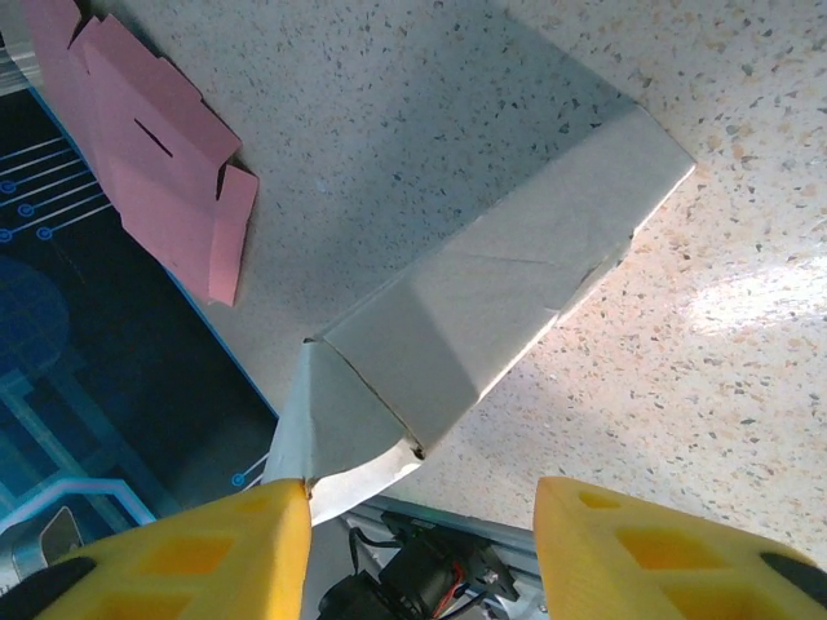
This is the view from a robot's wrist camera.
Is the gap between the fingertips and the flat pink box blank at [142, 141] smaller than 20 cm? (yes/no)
no
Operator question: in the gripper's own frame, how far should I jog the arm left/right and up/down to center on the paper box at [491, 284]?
right by 1.6 cm, up by 2.7 cm
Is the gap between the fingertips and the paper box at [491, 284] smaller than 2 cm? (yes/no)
no
